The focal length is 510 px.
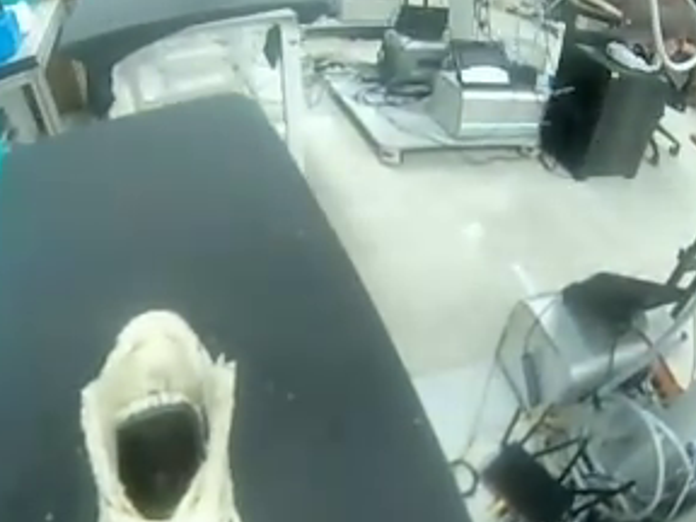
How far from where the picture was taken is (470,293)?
151.5 centimetres

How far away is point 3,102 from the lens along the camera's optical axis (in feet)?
4.724

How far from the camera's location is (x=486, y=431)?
1.095 metres

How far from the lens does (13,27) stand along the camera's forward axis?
45.73 inches

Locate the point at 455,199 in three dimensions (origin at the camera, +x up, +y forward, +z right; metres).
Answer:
(0.236, 1.859, 0.401)

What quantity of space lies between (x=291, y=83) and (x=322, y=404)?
1223mm

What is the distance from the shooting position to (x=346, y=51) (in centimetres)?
279.2

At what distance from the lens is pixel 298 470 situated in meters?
0.336

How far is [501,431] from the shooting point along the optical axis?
1.099 m

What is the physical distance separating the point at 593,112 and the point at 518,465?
1.557 m

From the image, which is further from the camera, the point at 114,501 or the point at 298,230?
the point at 298,230

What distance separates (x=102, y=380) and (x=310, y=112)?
211.3 centimetres

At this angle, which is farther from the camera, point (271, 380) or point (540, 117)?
point (540, 117)

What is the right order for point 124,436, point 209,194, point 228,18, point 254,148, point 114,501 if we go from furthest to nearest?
point 228,18 → point 254,148 → point 209,194 → point 124,436 → point 114,501

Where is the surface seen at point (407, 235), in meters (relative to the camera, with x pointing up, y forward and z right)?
(0.087, 1.676, 0.195)

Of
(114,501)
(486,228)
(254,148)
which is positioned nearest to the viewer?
(114,501)

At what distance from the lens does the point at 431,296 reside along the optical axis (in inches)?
58.57

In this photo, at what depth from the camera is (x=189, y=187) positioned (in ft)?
1.882

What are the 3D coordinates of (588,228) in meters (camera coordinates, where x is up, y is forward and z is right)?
(0.177, 1.861, 0.952)

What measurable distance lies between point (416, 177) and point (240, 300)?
1.572m

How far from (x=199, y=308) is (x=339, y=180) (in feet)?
4.875

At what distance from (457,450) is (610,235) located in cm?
125.7

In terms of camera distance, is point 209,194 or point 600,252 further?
point 600,252
